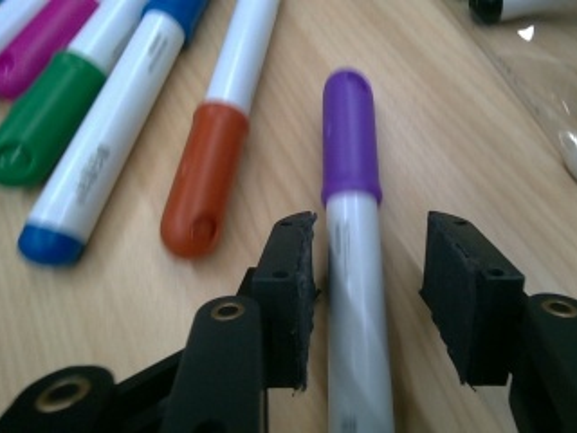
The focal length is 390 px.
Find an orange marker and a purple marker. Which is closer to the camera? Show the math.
Orange marker: at (195, 208), depth ≈ 10.8 cm
Purple marker: at (54, 26), depth ≈ 13.2 cm
Compare the depths: 10.8 < 13.2
Answer: orange marker
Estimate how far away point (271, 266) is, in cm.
7.1
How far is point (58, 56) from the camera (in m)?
0.125
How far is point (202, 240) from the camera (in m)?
0.109
